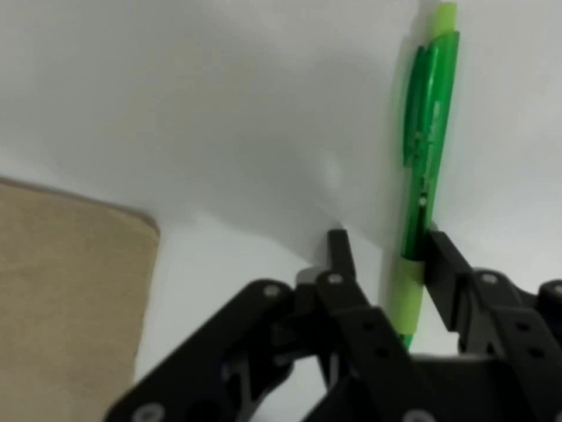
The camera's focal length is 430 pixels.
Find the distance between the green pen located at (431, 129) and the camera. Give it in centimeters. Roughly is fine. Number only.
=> 15
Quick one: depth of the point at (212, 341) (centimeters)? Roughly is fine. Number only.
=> 10
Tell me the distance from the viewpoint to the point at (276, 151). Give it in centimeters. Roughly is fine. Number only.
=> 16
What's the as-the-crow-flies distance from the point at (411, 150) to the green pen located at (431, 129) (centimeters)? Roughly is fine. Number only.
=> 1
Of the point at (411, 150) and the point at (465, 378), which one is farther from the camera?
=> point at (411, 150)
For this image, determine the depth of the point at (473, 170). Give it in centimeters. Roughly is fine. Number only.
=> 16
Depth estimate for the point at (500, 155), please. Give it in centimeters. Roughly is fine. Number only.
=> 16
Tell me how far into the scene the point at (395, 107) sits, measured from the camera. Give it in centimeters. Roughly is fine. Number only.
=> 15
